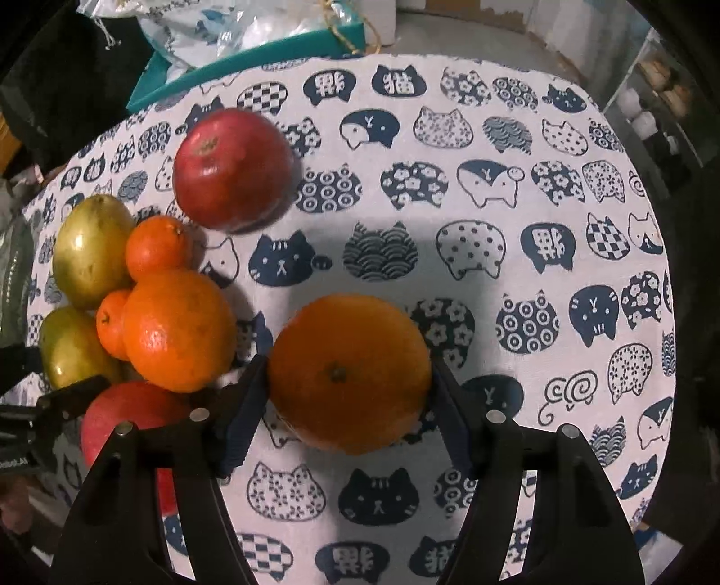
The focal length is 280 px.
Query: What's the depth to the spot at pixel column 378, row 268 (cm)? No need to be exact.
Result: approximately 15cm
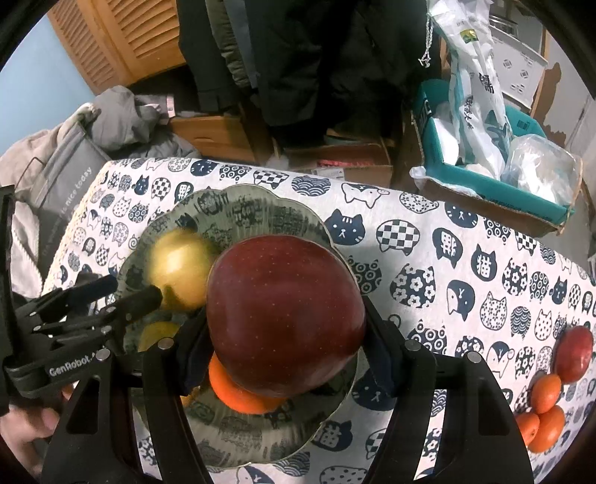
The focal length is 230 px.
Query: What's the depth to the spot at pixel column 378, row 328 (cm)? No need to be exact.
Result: approximately 8cm
